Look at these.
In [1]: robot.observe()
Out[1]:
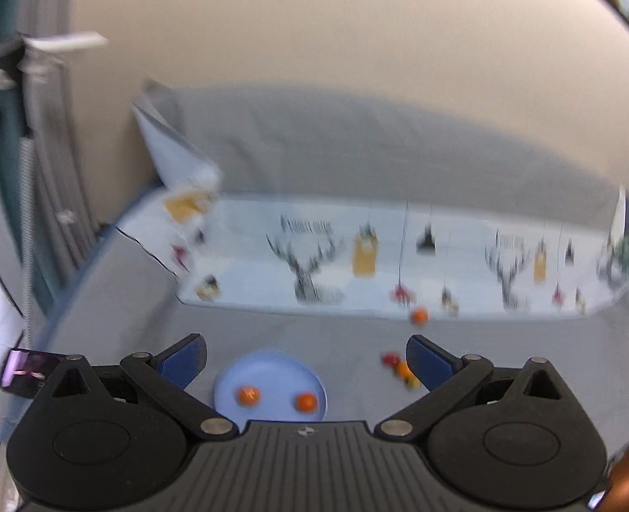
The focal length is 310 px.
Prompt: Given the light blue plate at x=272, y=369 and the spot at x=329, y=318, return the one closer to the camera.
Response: The light blue plate at x=272, y=369 is nearer the lens.

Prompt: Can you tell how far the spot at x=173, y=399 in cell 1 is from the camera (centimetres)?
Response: The depth is 6.7 cm.

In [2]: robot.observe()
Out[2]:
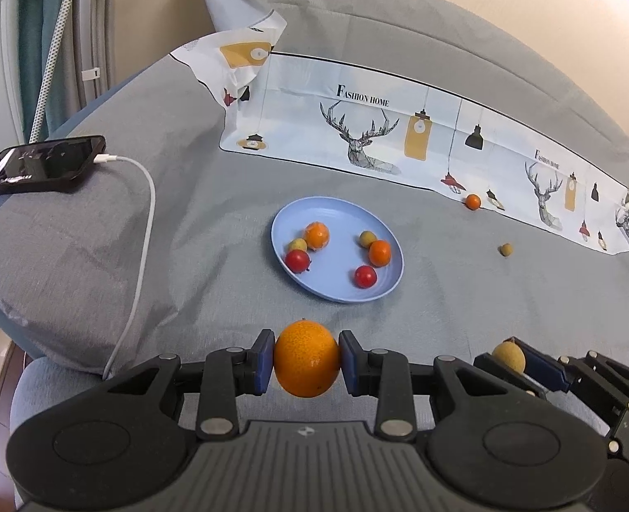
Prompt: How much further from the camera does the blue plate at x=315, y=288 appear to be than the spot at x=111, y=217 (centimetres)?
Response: Around 14.6 cm deeper.

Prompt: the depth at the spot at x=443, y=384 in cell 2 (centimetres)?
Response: 7.9 cm, roughly.

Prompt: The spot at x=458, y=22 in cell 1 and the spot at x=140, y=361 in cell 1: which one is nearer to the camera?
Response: The spot at x=140, y=361 in cell 1, it seems.

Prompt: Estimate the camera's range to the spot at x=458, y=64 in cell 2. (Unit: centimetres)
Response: Depth: 58.6 cm.

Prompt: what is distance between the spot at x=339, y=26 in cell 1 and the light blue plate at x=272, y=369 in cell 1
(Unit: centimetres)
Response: Looks like 81.9 cm.

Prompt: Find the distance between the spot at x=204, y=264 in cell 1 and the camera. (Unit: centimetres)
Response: Depth: 74.9 cm.

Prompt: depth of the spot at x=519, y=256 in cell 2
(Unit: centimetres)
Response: 56.9 cm.

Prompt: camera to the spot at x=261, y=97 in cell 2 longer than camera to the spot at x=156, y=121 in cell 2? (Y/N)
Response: Y

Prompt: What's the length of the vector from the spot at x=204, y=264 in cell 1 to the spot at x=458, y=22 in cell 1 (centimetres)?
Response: ~96.8 cm

